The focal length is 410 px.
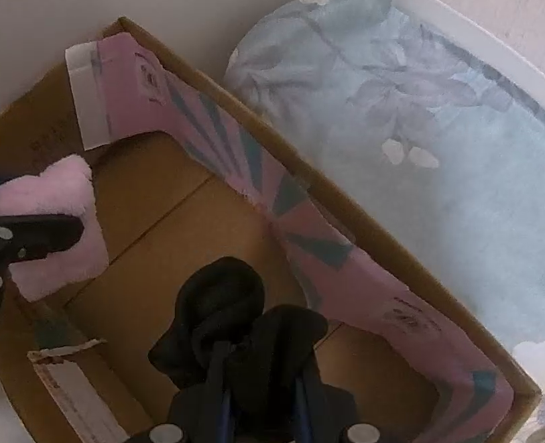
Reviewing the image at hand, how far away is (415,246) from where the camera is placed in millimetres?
241

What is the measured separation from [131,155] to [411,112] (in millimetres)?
207

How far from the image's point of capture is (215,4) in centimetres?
29.7

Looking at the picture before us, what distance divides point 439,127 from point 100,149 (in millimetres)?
250

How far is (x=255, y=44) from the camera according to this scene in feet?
0.941

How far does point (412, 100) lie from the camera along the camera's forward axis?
0.285 meters

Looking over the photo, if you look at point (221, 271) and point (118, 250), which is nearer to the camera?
point (221, 271)

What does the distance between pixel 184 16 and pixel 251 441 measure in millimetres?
291

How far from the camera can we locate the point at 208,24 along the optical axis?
0.303 meters

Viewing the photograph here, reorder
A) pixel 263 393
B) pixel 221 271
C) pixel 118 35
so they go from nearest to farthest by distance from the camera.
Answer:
pixel 263 393
pixel 221 271
pixel 118 35

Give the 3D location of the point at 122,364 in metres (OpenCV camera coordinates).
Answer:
(-0.093, 0.088, 0.235)

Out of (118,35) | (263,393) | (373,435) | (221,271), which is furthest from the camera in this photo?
(118,35)

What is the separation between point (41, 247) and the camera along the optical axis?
141 mm

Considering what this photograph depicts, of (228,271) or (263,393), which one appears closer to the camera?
(263,393)

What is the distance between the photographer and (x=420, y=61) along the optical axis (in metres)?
0.299

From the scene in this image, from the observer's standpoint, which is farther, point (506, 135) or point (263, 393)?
point (506, 135)

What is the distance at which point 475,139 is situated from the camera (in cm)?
26.8

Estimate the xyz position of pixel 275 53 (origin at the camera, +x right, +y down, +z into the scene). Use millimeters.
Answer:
(3, -128, 297)

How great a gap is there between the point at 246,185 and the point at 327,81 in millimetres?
111

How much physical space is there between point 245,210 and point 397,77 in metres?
0.156

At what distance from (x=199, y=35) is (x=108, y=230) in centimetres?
16.7

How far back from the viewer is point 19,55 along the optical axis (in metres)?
0.205

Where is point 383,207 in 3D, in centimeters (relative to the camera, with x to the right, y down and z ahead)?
(6.9, -0.9, 25.3)
